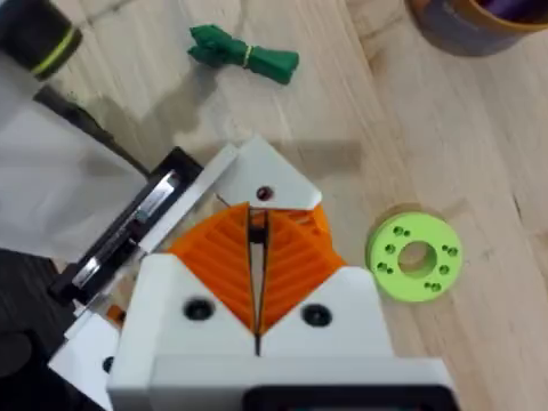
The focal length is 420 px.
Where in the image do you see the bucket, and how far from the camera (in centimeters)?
[480,23], 34.1 centimeters

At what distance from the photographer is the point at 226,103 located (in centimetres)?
39.2

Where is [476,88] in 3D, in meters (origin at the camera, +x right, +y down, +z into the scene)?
(0.192, -0.112, 0.410)

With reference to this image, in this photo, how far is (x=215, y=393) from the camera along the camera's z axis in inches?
3.70

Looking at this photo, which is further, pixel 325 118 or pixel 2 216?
pixel 325 118

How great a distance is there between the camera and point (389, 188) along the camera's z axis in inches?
16.40

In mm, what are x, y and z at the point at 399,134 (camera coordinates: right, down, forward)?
(119, -69, 410)

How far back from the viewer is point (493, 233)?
1.416 ft

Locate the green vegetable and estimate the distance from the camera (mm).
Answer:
[241, 51], 361 mm

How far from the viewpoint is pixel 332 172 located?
0.410 m

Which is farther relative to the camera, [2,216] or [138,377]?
[2,216]

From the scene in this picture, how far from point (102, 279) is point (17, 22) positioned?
15.3cm

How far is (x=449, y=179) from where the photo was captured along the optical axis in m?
0.420

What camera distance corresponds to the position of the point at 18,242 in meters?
0.160

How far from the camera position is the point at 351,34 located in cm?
39.3

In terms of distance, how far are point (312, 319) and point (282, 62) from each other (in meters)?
0.295

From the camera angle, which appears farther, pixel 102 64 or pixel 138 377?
pixel 102 64

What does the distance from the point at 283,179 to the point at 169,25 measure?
0.238 metres

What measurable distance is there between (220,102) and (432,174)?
216 millimetres

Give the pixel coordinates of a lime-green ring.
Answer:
[413,257]
